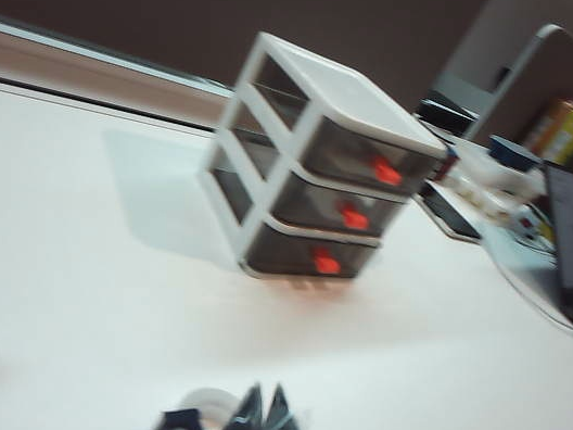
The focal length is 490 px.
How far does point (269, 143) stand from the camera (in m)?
0.42

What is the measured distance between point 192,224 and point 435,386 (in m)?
0.25

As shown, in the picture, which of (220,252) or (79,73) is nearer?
(220,252)

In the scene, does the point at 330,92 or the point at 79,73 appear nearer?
the point at 330,92

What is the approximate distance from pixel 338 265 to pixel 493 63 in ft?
4.07

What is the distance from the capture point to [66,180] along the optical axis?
412mm

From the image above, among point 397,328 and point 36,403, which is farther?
point 397,328

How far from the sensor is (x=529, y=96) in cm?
106.0

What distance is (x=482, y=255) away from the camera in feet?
2.37

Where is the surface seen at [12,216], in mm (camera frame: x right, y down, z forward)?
(-187, 1, 351)

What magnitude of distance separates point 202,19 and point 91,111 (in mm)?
225

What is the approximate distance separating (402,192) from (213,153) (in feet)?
0.62

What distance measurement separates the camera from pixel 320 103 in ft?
1.17

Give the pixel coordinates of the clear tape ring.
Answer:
(203, 410)

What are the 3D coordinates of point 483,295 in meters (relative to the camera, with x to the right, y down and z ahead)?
(0.247, 0.101, 0.606)

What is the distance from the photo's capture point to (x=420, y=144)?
15.61 inches

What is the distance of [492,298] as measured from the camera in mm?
613

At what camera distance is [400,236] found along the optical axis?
64.2 cm
